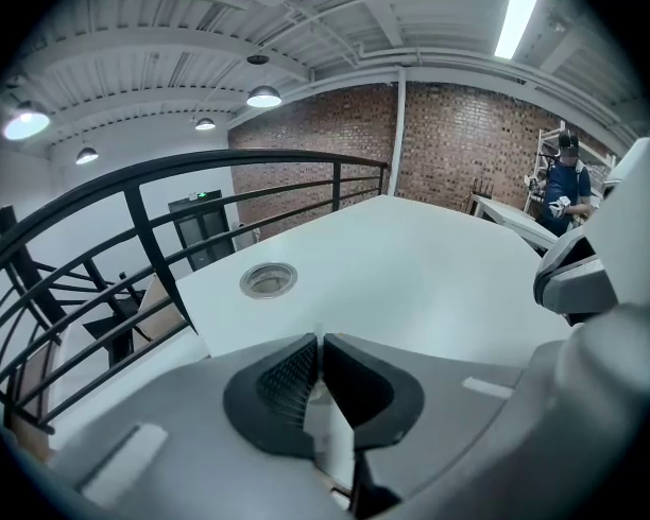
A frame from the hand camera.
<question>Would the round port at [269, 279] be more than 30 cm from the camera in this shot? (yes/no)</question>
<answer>no</answer>
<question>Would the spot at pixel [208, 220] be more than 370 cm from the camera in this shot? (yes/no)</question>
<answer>yes</answer>
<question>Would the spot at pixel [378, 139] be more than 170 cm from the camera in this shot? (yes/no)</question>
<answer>yes</answer>
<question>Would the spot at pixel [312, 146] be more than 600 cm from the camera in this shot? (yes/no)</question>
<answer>no</answer>
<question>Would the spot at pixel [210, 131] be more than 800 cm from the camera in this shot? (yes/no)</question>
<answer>no</answer>
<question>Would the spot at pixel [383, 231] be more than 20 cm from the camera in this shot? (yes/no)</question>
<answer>yes</answer>
